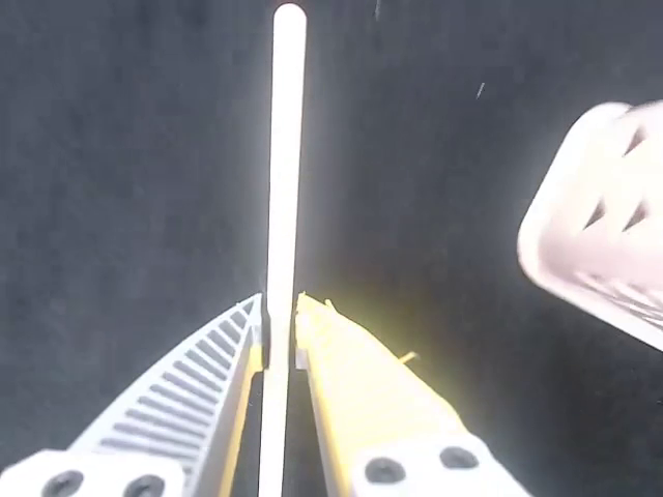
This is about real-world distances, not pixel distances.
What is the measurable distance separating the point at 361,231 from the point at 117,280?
0.085 m

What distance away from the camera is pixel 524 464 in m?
0.191

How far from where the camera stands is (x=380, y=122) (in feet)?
0.551

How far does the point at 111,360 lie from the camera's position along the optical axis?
0.529 ft

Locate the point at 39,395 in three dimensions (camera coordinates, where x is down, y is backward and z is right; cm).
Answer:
(5.1, -15.9, -9.4)

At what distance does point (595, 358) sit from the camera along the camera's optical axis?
192 millimetres

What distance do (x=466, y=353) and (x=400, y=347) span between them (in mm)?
27

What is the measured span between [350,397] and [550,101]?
142mm

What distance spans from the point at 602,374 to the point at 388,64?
15.0 centimetres

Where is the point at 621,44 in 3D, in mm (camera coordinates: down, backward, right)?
(-76, -180, 115)

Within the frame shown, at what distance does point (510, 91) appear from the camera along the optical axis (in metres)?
0.174

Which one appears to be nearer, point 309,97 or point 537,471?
point 309,97

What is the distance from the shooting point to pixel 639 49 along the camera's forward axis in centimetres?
18.1

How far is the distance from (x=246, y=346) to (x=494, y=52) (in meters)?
0.139

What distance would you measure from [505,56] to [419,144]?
0.045m

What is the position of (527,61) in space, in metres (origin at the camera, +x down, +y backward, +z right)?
(-0.067, -0.174, 0.076)

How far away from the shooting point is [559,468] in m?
0.193

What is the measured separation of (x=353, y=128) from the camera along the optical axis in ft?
0.546

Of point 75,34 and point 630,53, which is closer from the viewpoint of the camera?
point 75,34

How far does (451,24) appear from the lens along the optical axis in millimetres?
169
